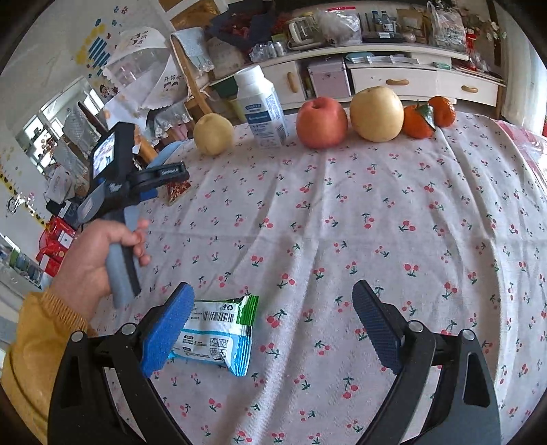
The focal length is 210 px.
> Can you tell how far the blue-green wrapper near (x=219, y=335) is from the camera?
about 152mm
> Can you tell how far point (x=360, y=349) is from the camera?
about 134mm
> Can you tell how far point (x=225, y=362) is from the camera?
about 143mm
